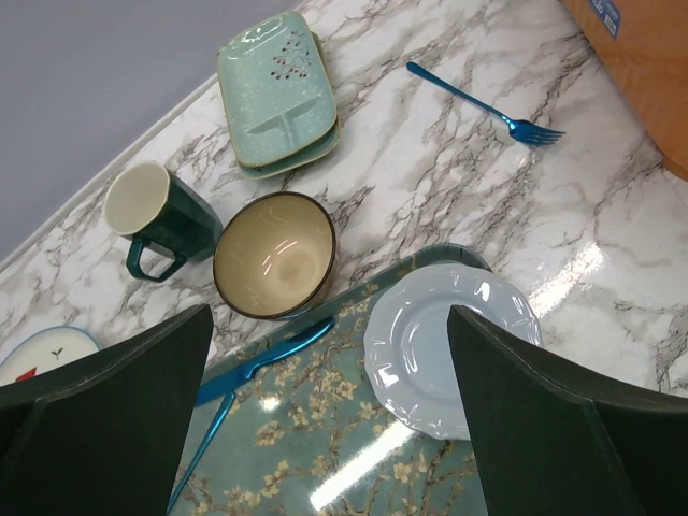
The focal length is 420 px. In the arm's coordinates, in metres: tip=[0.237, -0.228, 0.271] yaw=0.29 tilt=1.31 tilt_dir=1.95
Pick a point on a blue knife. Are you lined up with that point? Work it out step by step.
Blue knife: pixel (223, 386)
Spot straight below the gripper: (425, 394)
Gap right in the image ≈ -0.208 m
Gap up in the image ≈ 0.017 m
Image right, in the arm's axes = (cos(yaw), sin(yaw)) = (cos(0.29), sin(0.29)) = (0.958, 0.286)
Image up, in the arm's axes = (-sin(yaw), cos(yaw)) = (-0.286, 0.958)
Move = gap right × image right + gap up × image up = -0.208 × (0.958, 0.286) + 0.017 × (-0.286, 0.958) = (-0.204, -0.043) m
Goal = tip + move = (0.237, -0.228) + (-0.204, -0.043) = (0.033, -0.271) m
Distance to move = √((-0.204)² + (-0.043)²) = 0.208 m
Lined up (within 0.02 m)? 0.208 ≥ 0.02, so no
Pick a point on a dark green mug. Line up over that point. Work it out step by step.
Dark green mug: pixel (152, 209)
Spot straight below the gripper: (425, 394)
Gap right in the image ≈ -0.241 m
Gap up in the image ≈ 0.174 m
Image right, in the arm's axes = (cos(yaw), sin(yaw)) = (cos(0.29), sin(0.29)) = (0.958, 0.286)
Image up, in the arm's axes = (-sin(yaw), cos(yaw)) = (-0.286, 0.958)
Move = gap right × image right + gap up × image up = -0.241 × (0.958, 0.286) + 0.174 × (-0.286, 0.958) = (-0.281, 0.098) m
Goal = tip + move = (0.237, -0.228) + (-0.281, 0.098) = (-0.044, -0.130) m
Distance to move = √((-0.281)² + 0.098²) = 0.298 m
Lined up before moving (within 0.02 m)? 0.298 ≥ 0.02, so no
